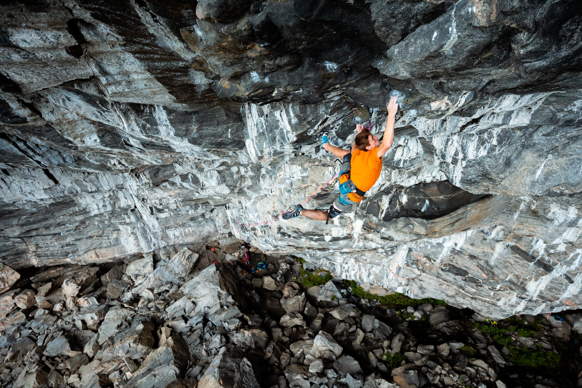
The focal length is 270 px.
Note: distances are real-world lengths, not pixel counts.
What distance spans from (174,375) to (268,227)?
15.9 feet

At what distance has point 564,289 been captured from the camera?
604cm

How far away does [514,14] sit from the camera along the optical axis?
2229 mm

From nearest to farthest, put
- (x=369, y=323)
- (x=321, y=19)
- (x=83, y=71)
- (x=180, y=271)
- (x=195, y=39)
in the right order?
(x=321, y=19) < (x=195, y=39) < (x=83, y=71) < (x=369, y=323) < (x=180, y=271)

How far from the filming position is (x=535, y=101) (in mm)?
3609

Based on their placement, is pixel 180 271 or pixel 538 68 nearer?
pixel 538 68

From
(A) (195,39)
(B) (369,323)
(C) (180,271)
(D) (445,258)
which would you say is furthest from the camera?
(C) (180,271)

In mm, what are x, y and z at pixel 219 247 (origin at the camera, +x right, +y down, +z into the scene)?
(-3268, 2410, 12055)

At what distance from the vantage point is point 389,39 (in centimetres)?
296

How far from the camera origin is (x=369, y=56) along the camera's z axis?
3412 mm

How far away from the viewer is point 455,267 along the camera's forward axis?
7.12 metres

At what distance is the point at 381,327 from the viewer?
869 cm

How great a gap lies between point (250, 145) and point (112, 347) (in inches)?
325

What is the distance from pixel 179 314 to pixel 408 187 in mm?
8510

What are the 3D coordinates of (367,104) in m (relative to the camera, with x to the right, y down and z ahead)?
(1.30, -1.52, 4.53)

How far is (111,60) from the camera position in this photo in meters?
3.62

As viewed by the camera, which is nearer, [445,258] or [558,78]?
[558,78]

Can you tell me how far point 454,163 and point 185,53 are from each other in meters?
4.93

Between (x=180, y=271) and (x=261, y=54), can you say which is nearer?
(x=261, y=54)

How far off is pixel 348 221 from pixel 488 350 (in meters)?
5.77

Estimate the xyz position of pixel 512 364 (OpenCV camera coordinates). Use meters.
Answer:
(6.37, 4.90, 7.64)

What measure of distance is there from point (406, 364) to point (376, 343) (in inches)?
45.5

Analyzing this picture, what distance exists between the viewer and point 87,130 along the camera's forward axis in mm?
5531
